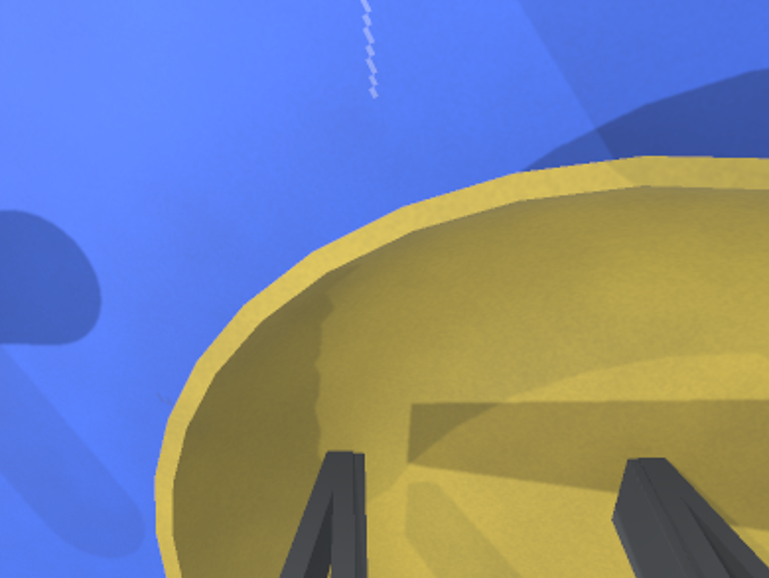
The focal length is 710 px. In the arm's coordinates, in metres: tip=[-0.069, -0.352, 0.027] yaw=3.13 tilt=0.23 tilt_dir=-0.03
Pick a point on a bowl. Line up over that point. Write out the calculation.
Bowl: pixel (525, 470)
Spot straight below the gripper: (492, 455)
Error right in the image ≈ 0.005 m
Error up in the image ≈ -0.002 m
Image right, in the arm's axes = (cos(yaw), sin(yaw)) = (cos(3.13), sin(3.13)) = (-1.000, 0.012)
Image up, in the arm's axes = (-sin(yaw), cos(yaw)) = (-0.012, -1.000)
Move = error right · image right + error up · image up = 0.005 · (-1.000, 0.012) + (-0.002) · (-0.012, -1.000) = (-0.005, 0.002) m
Goal = tip + move = (-0.069, -0.352) + (-0.005, 0.002) = (-0.074, -0.350) m
Length of the move = √((-0.005)² + 0.002²) = 0.005 m
Lined up before the move (within 0.02 m)? 0.005 < 0.02, so yes
